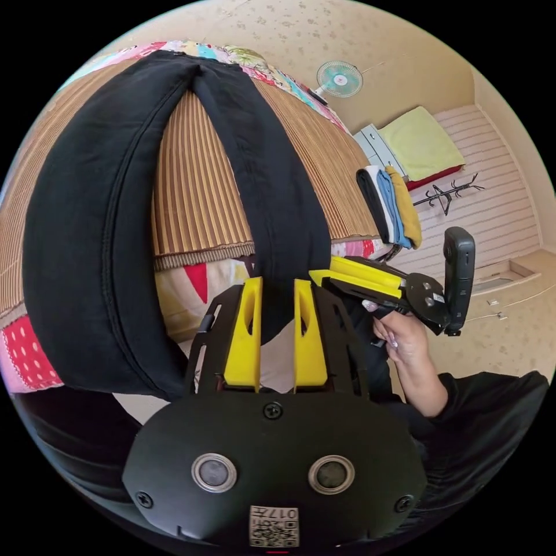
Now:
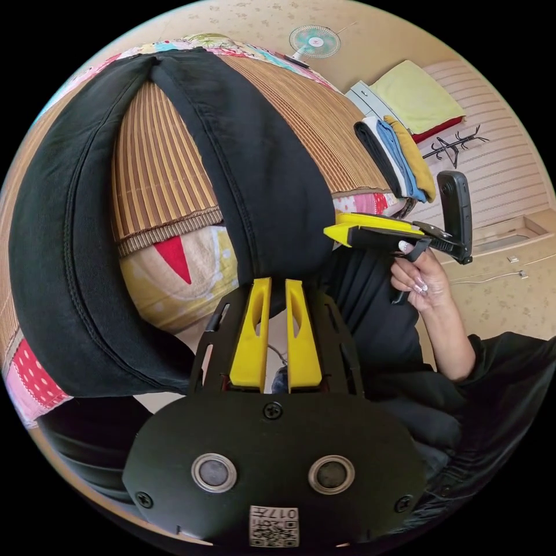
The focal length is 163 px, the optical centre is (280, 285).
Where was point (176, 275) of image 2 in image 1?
[196, 294]
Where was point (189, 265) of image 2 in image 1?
[208, 288]
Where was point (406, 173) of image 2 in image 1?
[396, 222]
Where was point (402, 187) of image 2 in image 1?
[390, 234]
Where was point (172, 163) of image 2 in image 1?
[205, 194]
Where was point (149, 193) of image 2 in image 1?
[184, 218]
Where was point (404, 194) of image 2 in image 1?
[391, 240]
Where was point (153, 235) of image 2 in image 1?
[185, 258]
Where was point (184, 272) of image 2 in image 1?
[203, 293]
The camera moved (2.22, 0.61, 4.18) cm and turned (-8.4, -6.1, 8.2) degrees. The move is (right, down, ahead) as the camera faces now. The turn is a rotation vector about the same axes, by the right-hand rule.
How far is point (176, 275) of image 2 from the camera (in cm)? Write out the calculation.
Match in image 1: (196, 294)
Lens distortion: too large to triangulate
Depth ≈ 12.9 cm
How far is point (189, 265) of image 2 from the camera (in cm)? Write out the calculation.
Match in image 1: (208, 288)
Lens distortion: too large to triangulate
Depth ≈ 13.5 cm
